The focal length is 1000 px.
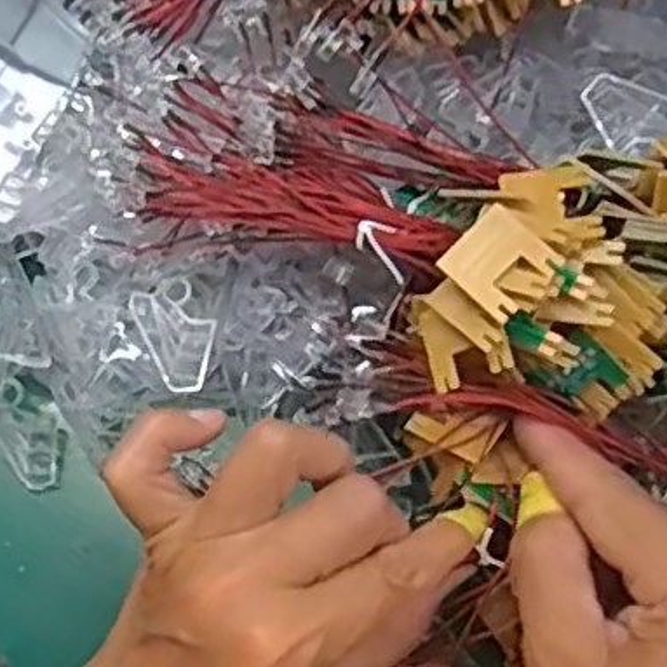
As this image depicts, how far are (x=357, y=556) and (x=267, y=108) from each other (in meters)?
0.15

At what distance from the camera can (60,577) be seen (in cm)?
33.8

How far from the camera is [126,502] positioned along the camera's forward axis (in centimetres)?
27.2

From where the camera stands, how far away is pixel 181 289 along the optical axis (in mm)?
340

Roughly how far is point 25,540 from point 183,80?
166 mm

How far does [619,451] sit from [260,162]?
0.14 metres

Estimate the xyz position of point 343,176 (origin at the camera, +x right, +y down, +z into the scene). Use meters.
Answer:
(0.003, -0.050, 0.328)

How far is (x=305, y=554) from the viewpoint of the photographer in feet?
0.87

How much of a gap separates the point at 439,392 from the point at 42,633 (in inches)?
6.32

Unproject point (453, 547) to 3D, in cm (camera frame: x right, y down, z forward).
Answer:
(3.5, 6.2, 29.0)

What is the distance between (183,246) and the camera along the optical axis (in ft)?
1.11

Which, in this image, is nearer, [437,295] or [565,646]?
[565,646]

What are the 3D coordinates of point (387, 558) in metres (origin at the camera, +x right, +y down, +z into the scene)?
(0.015, 0.063, 0.276)

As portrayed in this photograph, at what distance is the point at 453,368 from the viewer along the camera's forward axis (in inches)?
11.64

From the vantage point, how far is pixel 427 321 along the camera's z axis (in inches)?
11.88

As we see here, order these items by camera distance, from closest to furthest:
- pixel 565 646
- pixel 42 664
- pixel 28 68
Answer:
pixel 565 646, pixel 42 664, pixel 28 68

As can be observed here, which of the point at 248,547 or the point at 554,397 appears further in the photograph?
the point at 554,397

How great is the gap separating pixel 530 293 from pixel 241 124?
11.2cm

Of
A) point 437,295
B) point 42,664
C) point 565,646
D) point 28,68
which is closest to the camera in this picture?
point 565,646

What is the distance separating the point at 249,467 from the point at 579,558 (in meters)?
0.09

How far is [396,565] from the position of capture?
0.28 m

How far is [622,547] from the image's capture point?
264mm
